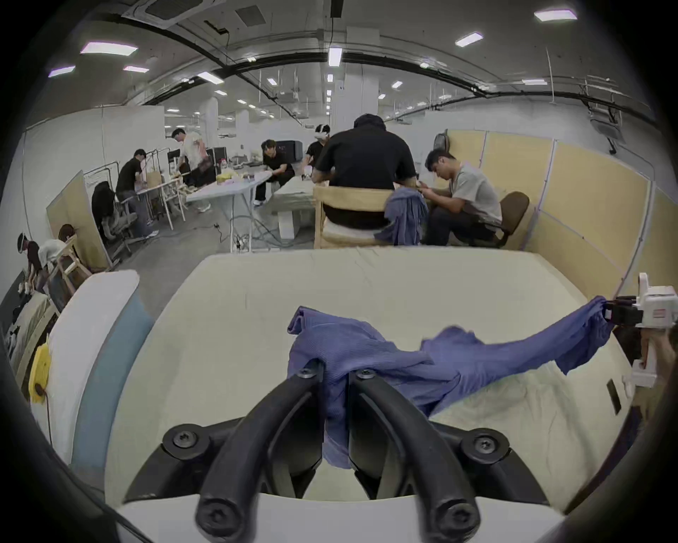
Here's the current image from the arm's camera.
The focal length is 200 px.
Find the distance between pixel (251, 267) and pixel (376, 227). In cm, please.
68.5
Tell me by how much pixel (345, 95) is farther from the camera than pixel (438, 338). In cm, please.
394.3
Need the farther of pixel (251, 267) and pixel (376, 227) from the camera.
pixel (376, 227)
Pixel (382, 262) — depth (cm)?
74.9
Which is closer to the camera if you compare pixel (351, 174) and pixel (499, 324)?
pixel (499, 324)
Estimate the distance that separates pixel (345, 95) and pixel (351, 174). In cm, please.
580.4
